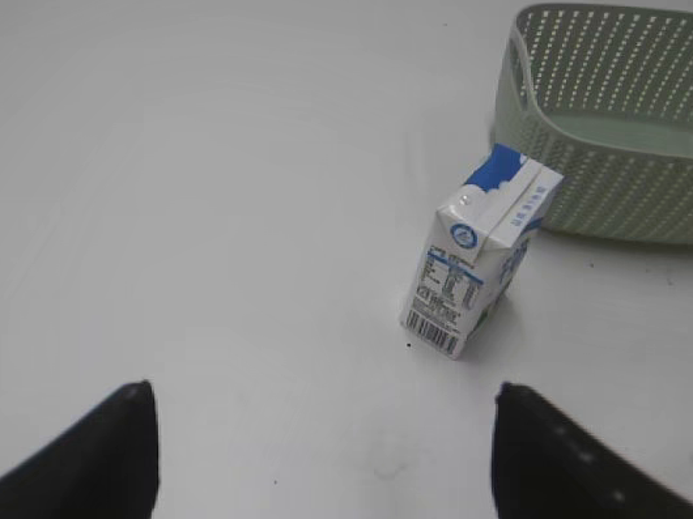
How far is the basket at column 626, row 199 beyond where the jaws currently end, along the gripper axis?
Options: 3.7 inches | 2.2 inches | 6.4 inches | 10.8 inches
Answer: 10.8 inches
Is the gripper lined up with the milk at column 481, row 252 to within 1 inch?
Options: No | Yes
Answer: No
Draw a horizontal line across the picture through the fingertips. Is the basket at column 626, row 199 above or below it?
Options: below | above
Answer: above
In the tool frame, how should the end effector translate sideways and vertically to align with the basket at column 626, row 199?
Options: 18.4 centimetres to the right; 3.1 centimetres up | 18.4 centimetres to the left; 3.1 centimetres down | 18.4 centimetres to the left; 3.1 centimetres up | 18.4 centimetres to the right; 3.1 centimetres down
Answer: 18.4 centimetres to the right; 3.1 centimetres down
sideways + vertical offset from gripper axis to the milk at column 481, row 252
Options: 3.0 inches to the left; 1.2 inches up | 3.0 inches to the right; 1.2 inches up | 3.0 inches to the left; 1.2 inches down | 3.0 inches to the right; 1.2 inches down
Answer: 3.0 inches to the right; 1.2 inches down
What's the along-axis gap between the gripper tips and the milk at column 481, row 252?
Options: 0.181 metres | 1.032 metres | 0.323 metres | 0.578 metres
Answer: 0.181 metres
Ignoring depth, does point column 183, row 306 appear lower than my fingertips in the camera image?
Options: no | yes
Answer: no
